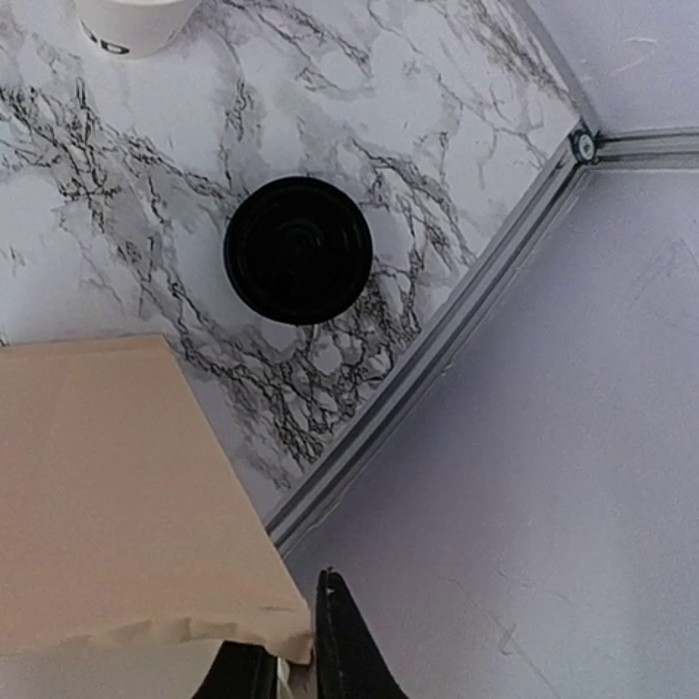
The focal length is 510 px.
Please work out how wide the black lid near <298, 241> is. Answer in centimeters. Somewhere near 9.0 centimeters.
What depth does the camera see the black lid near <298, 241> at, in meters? Roughly 0.308 meters from the viewpoint.
